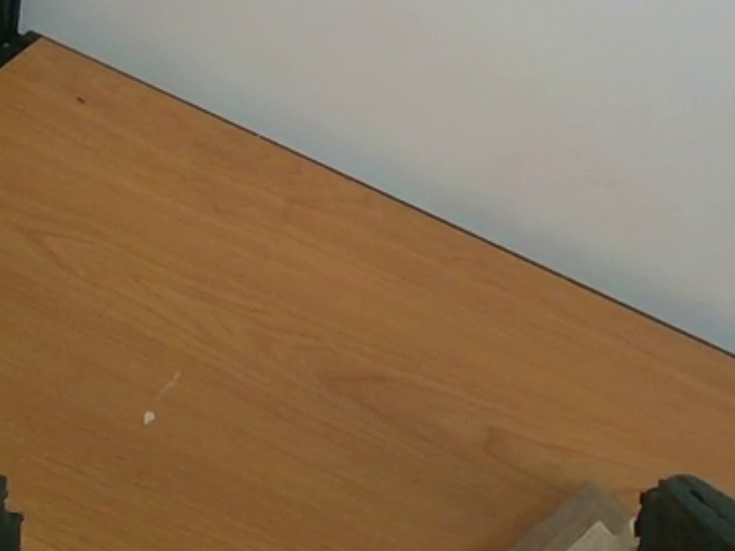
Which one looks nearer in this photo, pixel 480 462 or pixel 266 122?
pixel 480 462

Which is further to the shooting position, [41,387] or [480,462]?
[480,462]

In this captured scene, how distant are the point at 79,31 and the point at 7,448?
0.391 metres

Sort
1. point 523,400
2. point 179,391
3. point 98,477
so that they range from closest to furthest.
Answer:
point 98,477
point 179,391
point 523,400

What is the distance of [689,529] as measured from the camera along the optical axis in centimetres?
8.5

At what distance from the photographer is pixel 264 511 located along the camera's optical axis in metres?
0.414

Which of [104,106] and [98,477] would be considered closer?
[98,477]

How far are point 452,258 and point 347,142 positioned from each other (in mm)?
131

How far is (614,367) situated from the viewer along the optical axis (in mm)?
614

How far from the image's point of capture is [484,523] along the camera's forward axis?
0.466m

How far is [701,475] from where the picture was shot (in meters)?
0.569

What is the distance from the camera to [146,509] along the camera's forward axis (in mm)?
389

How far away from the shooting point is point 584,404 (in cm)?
57.2

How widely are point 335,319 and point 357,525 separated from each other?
0.480ft

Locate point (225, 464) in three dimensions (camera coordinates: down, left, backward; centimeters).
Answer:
(10.1, 7.6, -42.3)

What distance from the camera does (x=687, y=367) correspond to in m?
0.651

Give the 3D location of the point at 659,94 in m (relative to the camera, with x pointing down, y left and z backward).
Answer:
(-0.133, -0.212, -0.583)

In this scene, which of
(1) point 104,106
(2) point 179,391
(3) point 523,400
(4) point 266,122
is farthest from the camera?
(4) point 266,122

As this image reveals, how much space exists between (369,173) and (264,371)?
253 mm

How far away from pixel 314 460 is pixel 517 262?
28.4 centimetres

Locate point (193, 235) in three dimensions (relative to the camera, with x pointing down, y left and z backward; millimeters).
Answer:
(-27, 118, -532)

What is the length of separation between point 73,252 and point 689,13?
43.7 centimetres

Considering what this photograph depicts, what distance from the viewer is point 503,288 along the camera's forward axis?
0.628 meters
